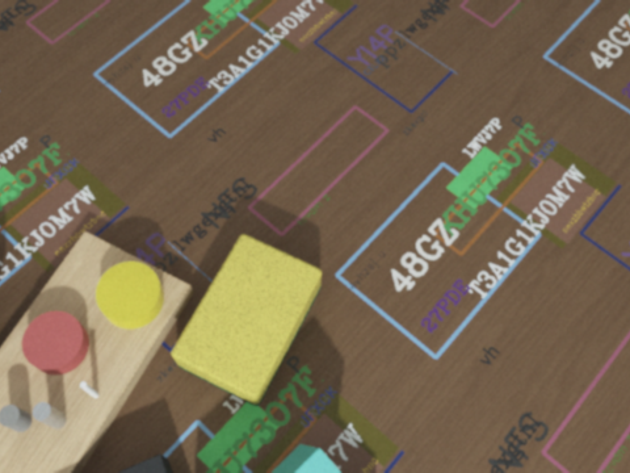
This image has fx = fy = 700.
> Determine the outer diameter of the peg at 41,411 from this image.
1.2 centimeters.
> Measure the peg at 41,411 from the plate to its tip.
3.4 centimeters.
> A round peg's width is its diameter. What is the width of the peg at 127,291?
4.6 centimeters.
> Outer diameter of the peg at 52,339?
4.2 centimeters.
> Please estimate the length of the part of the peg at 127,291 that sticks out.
1.8 centimeters.
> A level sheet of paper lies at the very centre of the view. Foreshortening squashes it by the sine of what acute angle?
65 deg.
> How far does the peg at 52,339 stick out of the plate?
1.7 centimeters.
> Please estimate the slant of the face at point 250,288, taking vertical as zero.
90 deg.
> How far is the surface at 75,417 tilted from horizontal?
0 deg.
